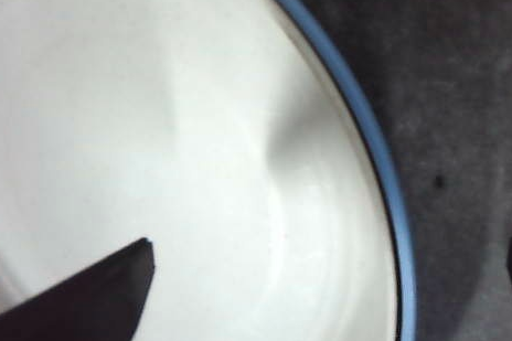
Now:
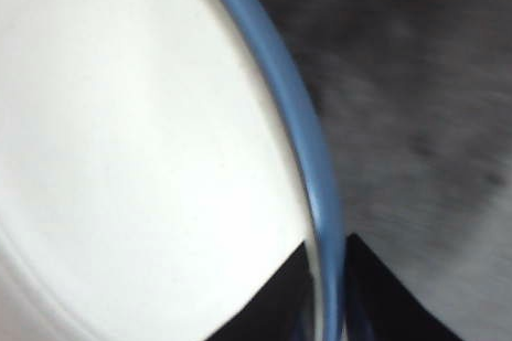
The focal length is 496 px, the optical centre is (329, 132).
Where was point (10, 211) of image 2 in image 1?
out of view
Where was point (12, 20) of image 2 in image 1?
out of view
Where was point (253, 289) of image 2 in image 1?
[153, 312]
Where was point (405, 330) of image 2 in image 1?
on the gripper
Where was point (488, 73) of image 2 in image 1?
[417, 60]
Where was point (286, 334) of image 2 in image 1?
on the gripper
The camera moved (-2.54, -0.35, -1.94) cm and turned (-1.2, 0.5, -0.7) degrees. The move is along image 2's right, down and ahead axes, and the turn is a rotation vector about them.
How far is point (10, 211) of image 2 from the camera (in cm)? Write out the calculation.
Match in image 1: out of view, so can't triangulate
Depth ≈ 21.0 cm
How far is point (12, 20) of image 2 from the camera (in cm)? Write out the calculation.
Match in image 1: out of view, so can't triangulate
Depth ≈ 16.5 cm
